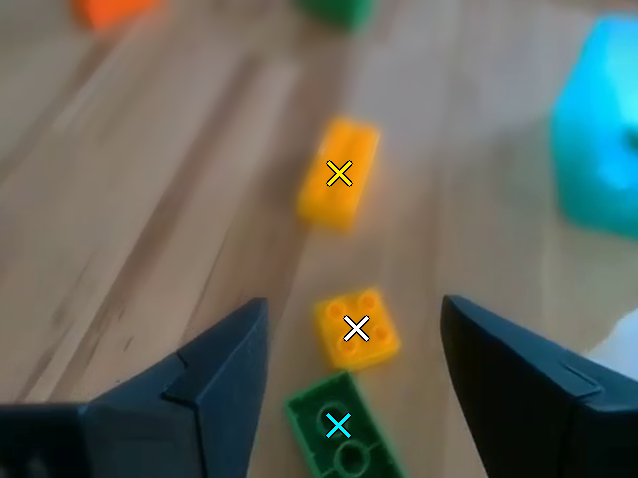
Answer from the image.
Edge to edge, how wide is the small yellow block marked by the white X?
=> About 3.6 cm.
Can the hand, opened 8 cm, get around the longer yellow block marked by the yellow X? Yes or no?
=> yes
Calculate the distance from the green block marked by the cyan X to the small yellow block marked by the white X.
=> roughly 4.3 cm
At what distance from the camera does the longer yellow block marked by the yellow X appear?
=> Roughly 24.5 cm.
